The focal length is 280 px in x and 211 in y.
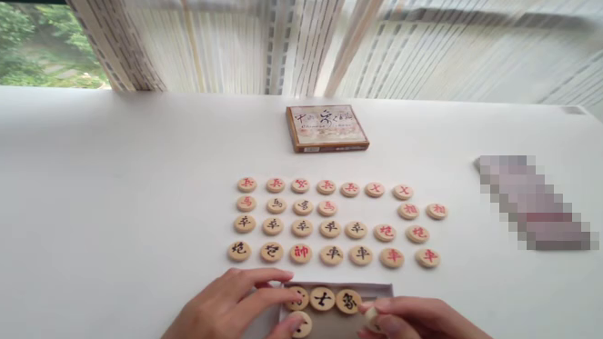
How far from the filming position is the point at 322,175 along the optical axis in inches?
16.43

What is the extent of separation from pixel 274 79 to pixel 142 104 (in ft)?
0.873

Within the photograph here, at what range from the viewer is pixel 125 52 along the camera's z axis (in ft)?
1.308

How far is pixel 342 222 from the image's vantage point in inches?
14.56

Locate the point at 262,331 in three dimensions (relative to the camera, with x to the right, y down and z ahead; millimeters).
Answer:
(-37, 187, 277)

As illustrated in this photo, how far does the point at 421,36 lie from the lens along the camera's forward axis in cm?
46.4

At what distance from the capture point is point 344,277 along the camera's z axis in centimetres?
33.7

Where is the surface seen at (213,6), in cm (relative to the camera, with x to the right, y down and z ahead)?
(-13.3, -32.4, 37.6)

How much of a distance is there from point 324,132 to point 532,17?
1.323ft

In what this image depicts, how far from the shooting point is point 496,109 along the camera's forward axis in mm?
615

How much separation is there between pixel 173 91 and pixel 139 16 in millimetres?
188

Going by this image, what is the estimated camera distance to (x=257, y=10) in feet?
1.242

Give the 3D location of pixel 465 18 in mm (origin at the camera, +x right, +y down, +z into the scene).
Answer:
(255, -315, 431)

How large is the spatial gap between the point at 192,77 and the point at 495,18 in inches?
20.72

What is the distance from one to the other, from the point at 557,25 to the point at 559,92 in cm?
21.3

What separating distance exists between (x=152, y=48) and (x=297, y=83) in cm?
26.3

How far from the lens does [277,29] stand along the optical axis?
15.77 inches

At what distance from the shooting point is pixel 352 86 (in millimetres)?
555
